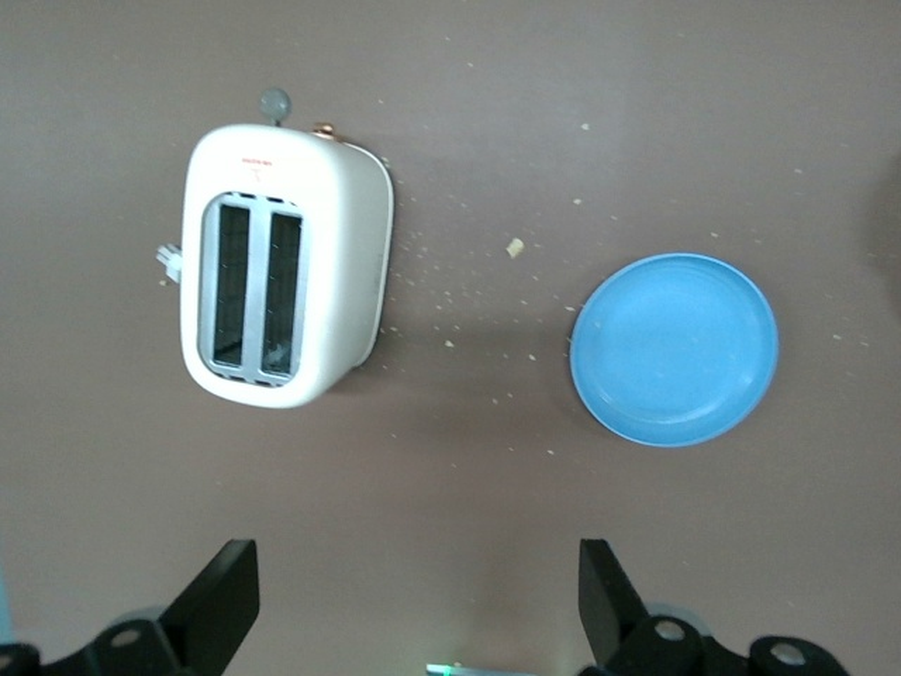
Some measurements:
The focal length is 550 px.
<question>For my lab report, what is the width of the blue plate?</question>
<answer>198 mm.</answer>
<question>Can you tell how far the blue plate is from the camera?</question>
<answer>557 mm.</answer>
